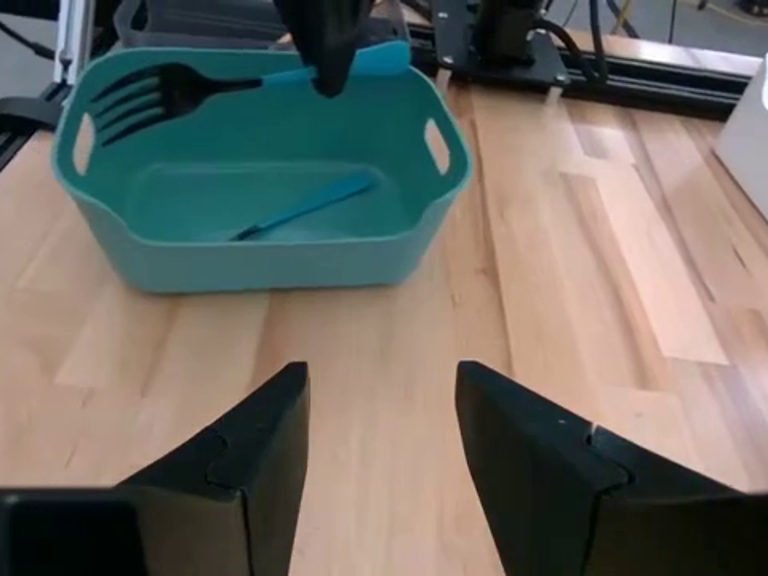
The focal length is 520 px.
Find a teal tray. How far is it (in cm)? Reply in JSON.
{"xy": [156, 264], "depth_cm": 26.0}
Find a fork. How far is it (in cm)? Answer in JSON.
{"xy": [178, 87], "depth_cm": 32.3}
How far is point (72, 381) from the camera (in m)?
0.248
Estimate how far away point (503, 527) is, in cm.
8.5
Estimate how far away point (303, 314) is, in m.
0.291
